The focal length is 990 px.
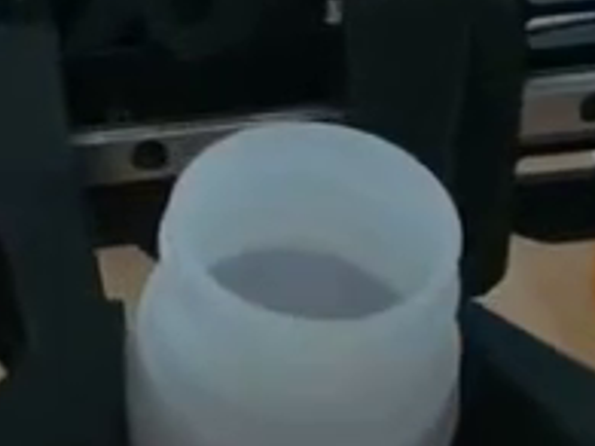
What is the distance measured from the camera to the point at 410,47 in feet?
0.51

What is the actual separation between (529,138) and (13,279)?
10.8 centimetres

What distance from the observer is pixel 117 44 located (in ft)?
0.57

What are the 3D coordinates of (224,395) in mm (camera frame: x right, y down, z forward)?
(-6, 14, 83)

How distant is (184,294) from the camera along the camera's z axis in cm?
8.4

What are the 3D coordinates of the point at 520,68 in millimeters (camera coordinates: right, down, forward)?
(35, -25, 162)

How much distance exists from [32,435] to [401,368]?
31 mm

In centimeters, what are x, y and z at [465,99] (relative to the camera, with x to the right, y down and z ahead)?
(2.6, -2.0, 15.9)

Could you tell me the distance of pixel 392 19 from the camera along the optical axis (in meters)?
0.16

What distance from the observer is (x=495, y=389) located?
0.292 feet

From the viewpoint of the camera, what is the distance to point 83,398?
0.265 feet

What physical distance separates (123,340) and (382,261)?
0.084 ft

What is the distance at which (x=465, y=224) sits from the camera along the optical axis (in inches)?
6.64

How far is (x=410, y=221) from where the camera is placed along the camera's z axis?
0.295 feet

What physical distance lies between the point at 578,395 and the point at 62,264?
0.07m

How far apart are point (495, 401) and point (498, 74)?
0.271 ft

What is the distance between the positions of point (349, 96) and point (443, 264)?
2.73 inches

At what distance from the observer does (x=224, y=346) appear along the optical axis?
3.24 inches
